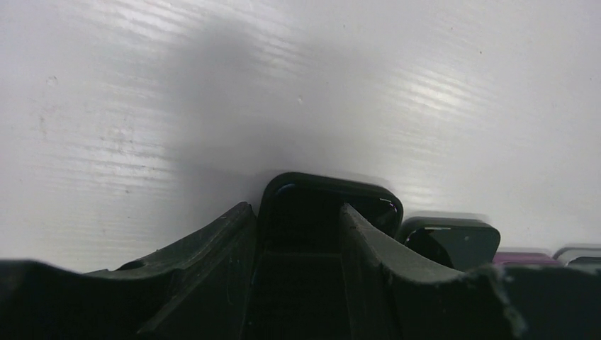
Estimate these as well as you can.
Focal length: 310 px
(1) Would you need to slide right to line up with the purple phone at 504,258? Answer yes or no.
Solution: Yes.
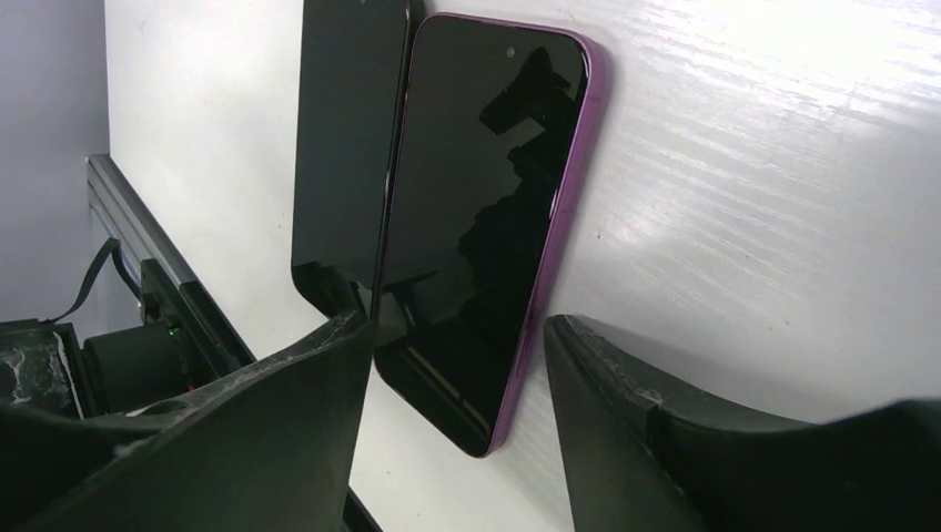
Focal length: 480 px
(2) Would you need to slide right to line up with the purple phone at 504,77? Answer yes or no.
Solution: Yes.
